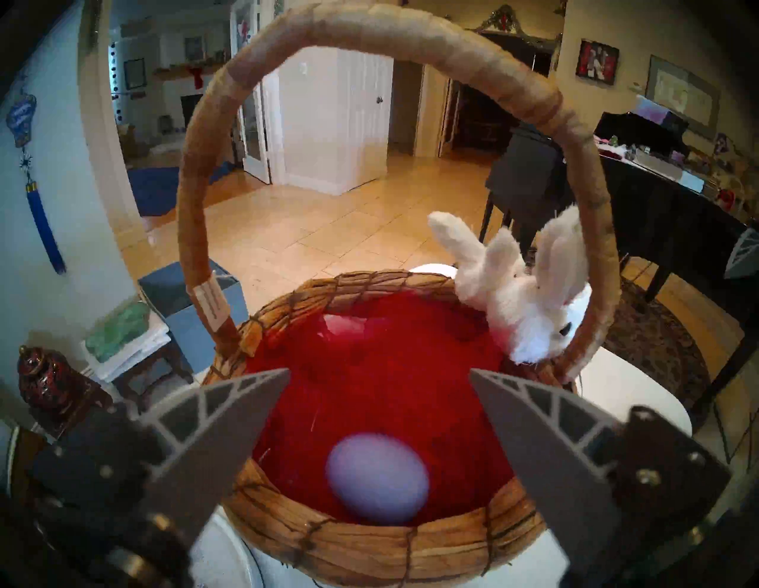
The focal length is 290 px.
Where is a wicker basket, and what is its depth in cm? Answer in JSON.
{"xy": [369, 545], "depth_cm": 10.1}
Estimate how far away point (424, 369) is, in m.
0.218
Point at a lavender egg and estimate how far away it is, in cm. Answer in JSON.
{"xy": [377, 479], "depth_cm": 12.1}
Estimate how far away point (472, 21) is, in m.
3.268
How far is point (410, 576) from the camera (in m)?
0.094
